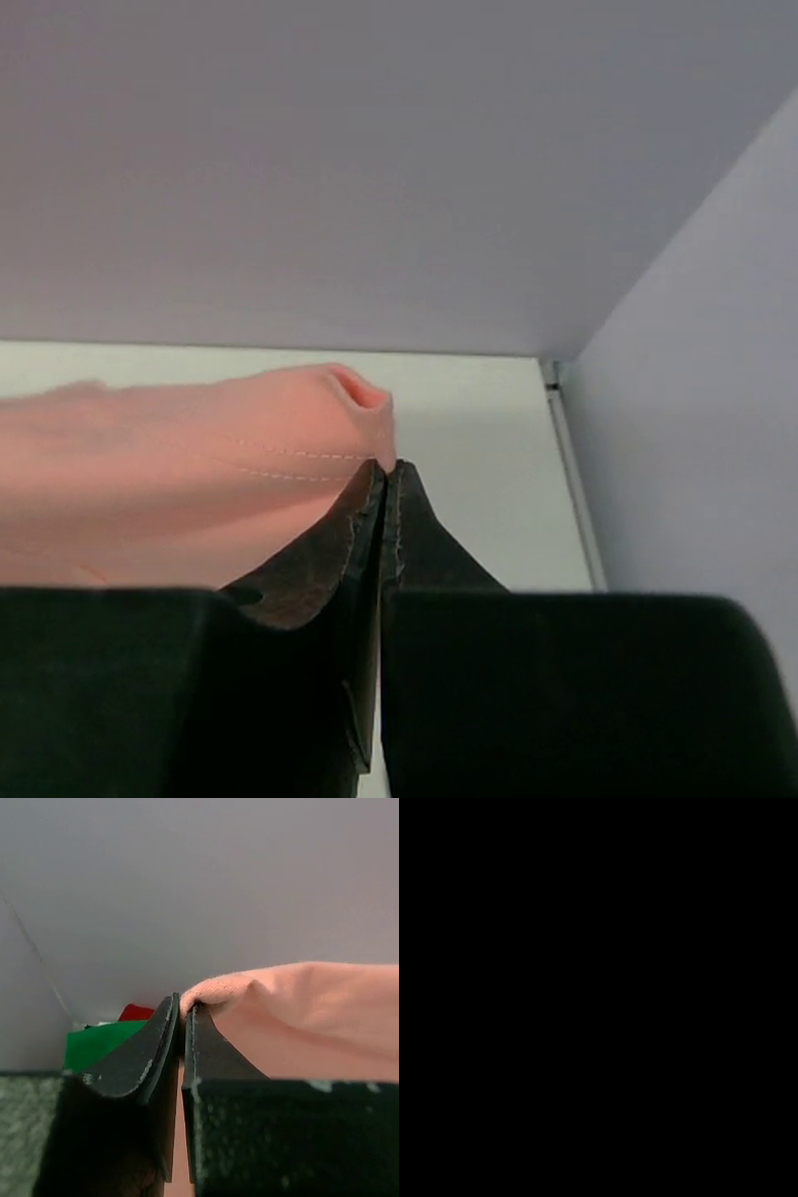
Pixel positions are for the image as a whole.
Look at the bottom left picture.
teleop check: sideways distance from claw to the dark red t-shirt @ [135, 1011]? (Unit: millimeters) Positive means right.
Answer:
-90
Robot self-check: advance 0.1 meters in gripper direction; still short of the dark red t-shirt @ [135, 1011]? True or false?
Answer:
True.
